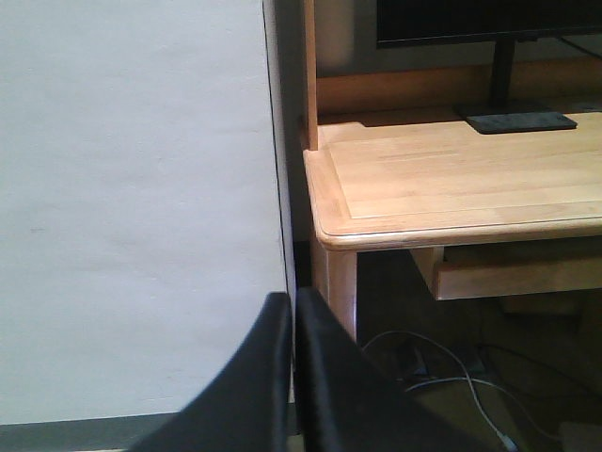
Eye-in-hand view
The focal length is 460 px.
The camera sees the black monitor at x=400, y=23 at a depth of 78.6 cm.
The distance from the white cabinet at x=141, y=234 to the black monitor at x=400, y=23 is 58.7 cm.
